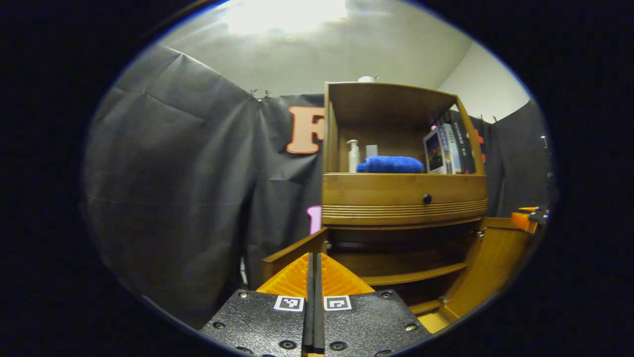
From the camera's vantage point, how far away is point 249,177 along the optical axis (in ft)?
1.82

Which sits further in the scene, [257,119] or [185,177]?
[257,119]

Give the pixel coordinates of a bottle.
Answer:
(353,154)

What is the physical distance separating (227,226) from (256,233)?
130 millimetres

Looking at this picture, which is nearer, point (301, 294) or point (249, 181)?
point (301, 294)

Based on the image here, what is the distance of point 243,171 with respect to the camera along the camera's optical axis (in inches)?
20.79

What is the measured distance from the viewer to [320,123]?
0.69 meters

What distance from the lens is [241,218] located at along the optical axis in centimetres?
52.7

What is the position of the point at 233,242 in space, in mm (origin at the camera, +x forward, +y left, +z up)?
(483, 309, -260)

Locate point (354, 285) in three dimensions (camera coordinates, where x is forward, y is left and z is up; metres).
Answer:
(0.078, -0.024, -0.076)

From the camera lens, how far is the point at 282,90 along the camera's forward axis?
77.5cm

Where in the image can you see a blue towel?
(391,163)

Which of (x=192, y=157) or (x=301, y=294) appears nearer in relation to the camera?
(x=301, y=294)

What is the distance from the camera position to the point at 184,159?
0.35m

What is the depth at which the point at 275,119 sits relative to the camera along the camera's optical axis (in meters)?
0.68

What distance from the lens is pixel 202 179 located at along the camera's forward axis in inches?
15.87

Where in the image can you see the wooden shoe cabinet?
[403,196]

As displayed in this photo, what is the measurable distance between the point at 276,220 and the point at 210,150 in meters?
0.38

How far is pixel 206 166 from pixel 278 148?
31.8 cm

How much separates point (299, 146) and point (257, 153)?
0.18 m
